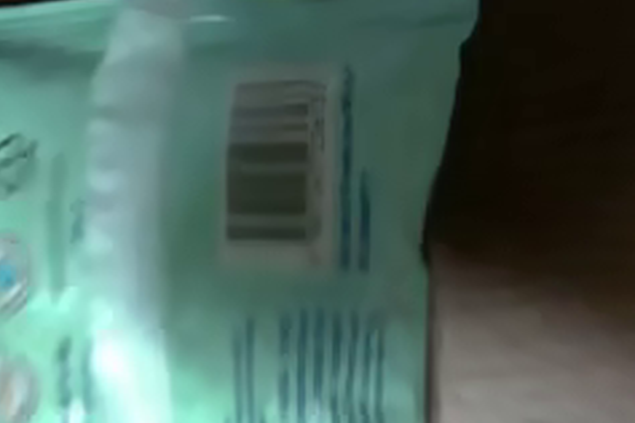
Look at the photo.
To be horizontally centred in the wrist-camera photo, does the packet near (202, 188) need to move right or left? Answer: right
How far should the barcode near (279, 113) move left/right, up/down and forward/back, in the camera's frame, to reach where the packet near (202, 188) is? I need it in cm. Positive means right and down and forward. Answer: -1.1, 1.0, 0.4
In this gripper camera view, is the barcode narrow enough to fit between fingers that open to 3 centimetres? Yes or no? Answer: Yes
